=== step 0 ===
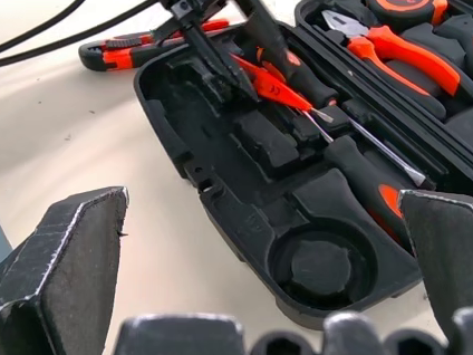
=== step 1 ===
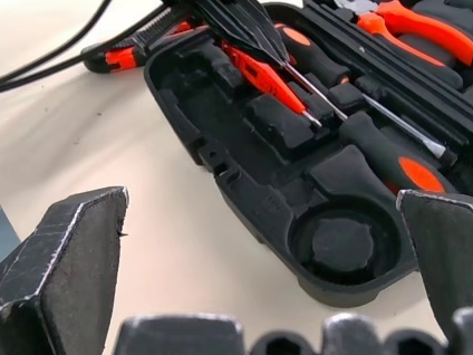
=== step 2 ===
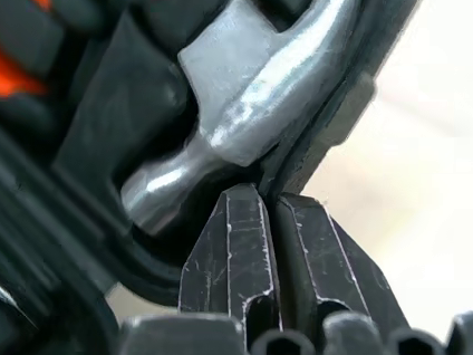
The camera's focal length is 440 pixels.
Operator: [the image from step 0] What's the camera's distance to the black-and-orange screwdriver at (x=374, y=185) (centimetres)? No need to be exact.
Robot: Approximately 26 centimeters.
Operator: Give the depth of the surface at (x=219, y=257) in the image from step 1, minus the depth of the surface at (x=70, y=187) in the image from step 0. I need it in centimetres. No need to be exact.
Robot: -5 centimeters.
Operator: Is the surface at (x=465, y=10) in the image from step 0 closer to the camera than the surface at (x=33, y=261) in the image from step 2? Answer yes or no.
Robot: No.
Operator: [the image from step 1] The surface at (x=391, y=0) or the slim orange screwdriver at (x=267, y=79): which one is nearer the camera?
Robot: The slim orange screwdriver at (x=267, y=79).
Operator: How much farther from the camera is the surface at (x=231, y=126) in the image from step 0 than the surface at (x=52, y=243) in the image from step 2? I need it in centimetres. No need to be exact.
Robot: 21 centimeters.
